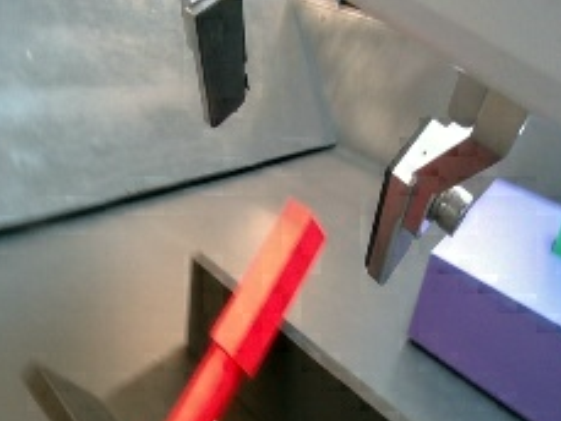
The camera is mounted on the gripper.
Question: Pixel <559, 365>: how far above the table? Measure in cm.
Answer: 3.6 cm

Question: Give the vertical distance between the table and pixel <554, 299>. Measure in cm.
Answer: 5.4 cm

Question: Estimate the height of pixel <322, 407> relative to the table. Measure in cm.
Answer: 3.4 cm

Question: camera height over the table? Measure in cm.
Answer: 14.4 cm

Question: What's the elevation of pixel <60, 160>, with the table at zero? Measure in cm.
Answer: 2.9 cm

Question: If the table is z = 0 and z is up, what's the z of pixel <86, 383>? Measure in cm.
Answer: 0.0 cm

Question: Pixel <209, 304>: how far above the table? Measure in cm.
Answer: 3.5 cm

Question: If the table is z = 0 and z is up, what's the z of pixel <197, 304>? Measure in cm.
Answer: 3.0 cm

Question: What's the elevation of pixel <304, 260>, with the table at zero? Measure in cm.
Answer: 7.2 cm

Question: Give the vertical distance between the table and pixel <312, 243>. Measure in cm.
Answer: 7.6 cm

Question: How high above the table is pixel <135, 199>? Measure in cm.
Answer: 0.0 cm

